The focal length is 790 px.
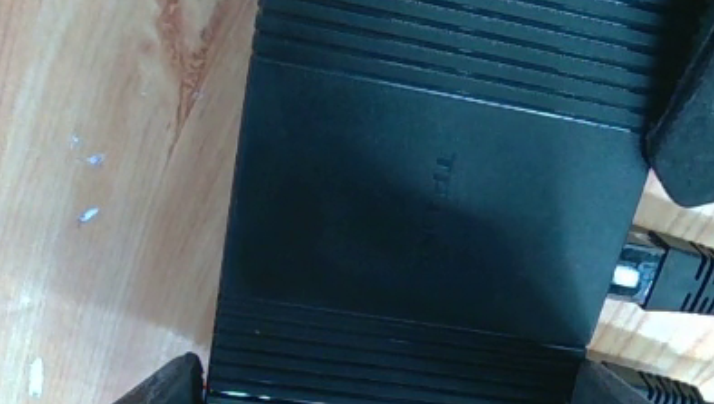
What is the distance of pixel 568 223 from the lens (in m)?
0.126

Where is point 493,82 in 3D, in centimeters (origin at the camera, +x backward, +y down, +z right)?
(-11.8, -1.8, 2.1)

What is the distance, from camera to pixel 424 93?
0.388 feet

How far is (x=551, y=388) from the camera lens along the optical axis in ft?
0.445

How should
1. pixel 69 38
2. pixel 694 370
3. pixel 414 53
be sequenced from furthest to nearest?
1. pixel 694 370
2. pixel 69 38
3. pixel 414 53

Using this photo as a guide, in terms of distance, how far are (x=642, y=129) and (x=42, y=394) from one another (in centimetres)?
12.6

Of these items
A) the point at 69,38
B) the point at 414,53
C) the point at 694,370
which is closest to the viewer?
the point at 414,53

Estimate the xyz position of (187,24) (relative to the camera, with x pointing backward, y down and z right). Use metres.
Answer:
(-0.139, -0.030, -0.029)

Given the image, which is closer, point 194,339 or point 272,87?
point 272,87

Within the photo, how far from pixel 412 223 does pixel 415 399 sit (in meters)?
0.032

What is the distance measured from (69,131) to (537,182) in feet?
0.271

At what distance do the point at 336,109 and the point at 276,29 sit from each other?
0.014 metres

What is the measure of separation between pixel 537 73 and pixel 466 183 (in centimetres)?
2.0

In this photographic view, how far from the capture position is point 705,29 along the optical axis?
116 mm

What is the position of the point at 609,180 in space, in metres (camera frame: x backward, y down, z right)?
(-0.124, -0.003, 0.040)

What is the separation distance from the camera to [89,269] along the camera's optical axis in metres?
0.152

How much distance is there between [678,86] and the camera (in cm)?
11.6

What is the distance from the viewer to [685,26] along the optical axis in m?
0.117

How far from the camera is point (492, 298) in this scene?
13.0 cm

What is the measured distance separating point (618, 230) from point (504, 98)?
30mm

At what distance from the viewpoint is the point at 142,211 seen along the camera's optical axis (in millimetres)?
149

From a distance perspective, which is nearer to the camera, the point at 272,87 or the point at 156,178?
the point at 272,87
